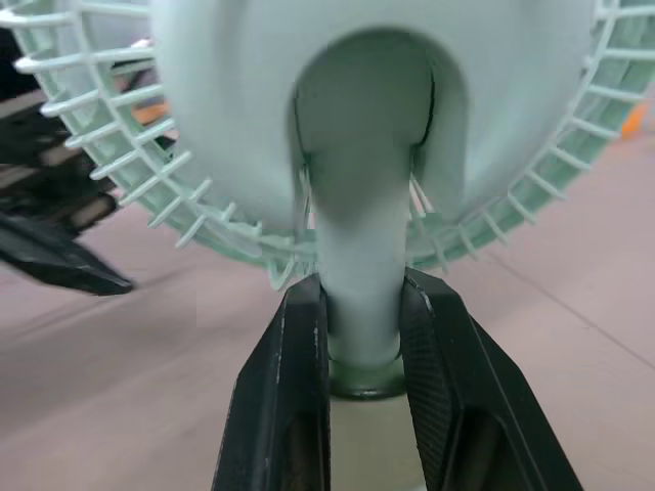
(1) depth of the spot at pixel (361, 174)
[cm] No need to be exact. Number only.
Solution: 7
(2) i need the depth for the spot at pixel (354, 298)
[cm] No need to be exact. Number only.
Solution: 8
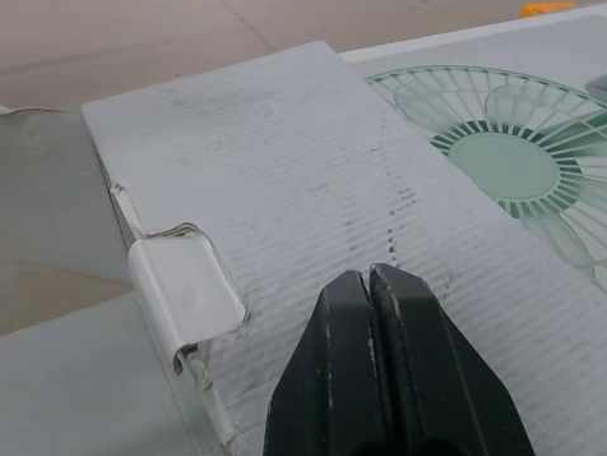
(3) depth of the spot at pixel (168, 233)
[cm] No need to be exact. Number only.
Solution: 11
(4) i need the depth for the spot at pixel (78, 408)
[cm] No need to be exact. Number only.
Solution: 17
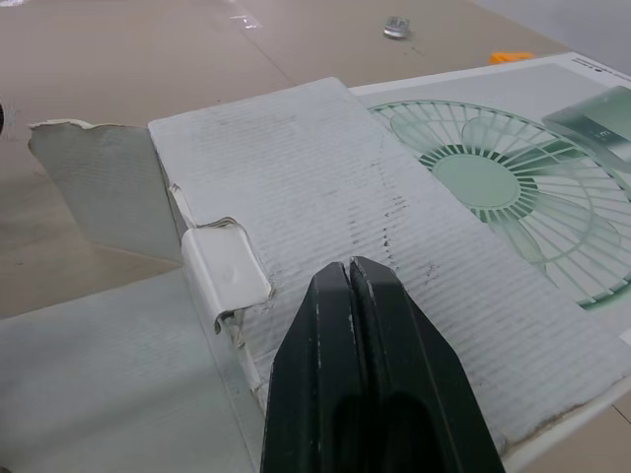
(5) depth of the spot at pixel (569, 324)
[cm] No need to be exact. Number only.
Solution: 10
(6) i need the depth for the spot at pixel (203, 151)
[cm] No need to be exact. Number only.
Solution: 13
